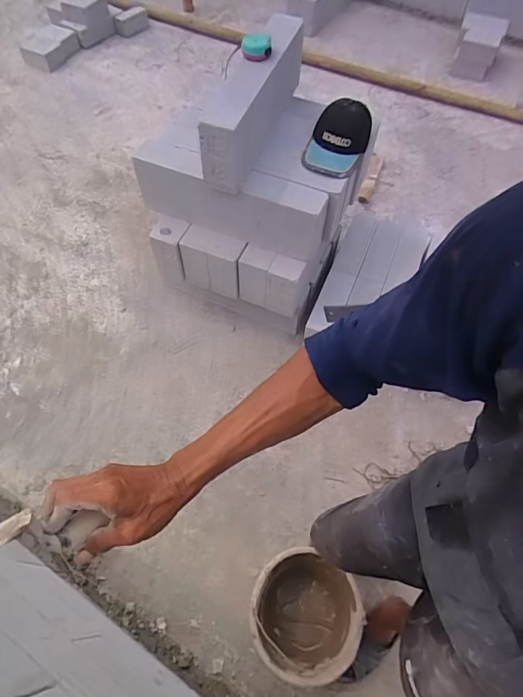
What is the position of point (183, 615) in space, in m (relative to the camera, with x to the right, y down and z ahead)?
(-0.222, 0.760, 1.266)

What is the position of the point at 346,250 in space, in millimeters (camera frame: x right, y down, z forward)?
(336, -389, 1764)

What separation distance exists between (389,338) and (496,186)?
8.297 feet

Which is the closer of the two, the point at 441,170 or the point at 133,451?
the point at 133,451

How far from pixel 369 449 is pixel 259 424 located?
1.167 m

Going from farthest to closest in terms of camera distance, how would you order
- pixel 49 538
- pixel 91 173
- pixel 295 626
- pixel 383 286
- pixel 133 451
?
pixel 91 173 → pixel 383 286 → pixel 133 451 → pixel 295 626 → pixel 49 538

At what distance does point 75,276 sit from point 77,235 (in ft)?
0.875

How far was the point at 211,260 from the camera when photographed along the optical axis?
57.56 inches

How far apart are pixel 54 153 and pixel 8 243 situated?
74.3 centimetres

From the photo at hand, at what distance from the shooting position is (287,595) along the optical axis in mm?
1319

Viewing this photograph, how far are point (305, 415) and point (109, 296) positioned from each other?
1.598 metres

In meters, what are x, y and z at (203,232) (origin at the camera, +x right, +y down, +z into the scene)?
(-0.193, -0.387, 1.476)

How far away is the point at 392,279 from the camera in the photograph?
1.731 m

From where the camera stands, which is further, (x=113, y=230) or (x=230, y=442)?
(x=113, y=230)

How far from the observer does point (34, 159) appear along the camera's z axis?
2.428 m

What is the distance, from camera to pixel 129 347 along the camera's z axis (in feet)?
5.726

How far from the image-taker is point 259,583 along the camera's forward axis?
1.135 metres

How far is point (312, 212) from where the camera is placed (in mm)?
1272

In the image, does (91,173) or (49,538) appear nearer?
(49,538)

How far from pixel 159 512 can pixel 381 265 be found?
152.2 cm

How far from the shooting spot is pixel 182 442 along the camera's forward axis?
1531mm

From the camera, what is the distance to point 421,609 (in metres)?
0.851

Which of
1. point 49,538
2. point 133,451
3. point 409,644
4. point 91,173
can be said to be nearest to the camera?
point 49,538
